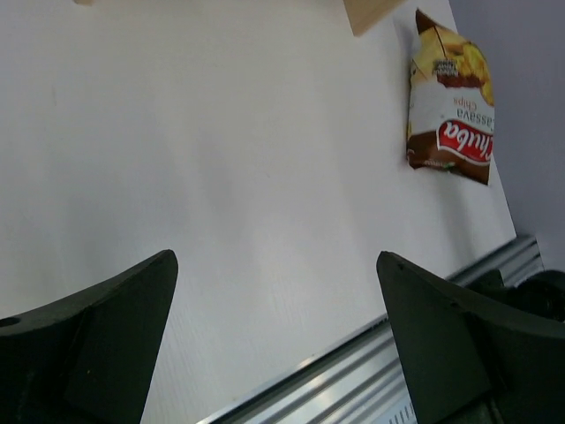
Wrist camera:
Question: i wonder if the bag is wider than 0.07 metres
Reply YES or NO.
Answer: YES

Question: Please estimate the real-world length of the bag, taking its longest visible dimension.
Answer: 0.229 metres

